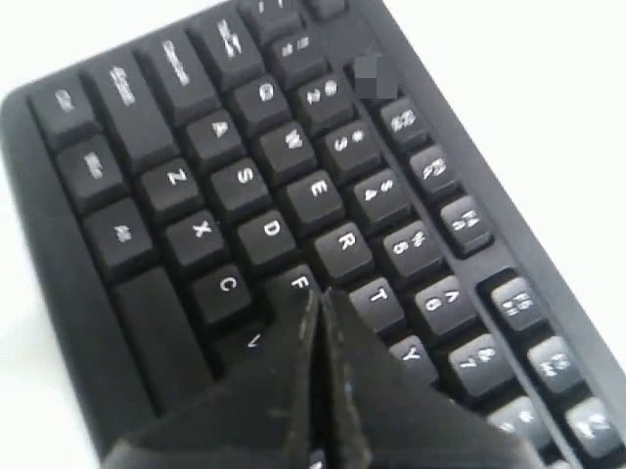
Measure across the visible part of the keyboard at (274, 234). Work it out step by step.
Actual size ≈ 15.3 cm
Endpoints: (26, 234), (530, 234)
Apparent size = 530 - 26 = 504 px
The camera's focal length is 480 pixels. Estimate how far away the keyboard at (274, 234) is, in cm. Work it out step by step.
Distance from the camera = focal length * actual size / apparent size = 480 * 15.3 / 504 = 14.6 cm
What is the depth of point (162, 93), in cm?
15.7
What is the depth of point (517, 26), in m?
0.186
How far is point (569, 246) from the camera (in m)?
0.162
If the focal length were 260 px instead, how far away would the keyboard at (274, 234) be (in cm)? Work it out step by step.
Distance from the camera = focal length * actual size / apparent size = 260 * 15.3 / 504 = 7.9 cm
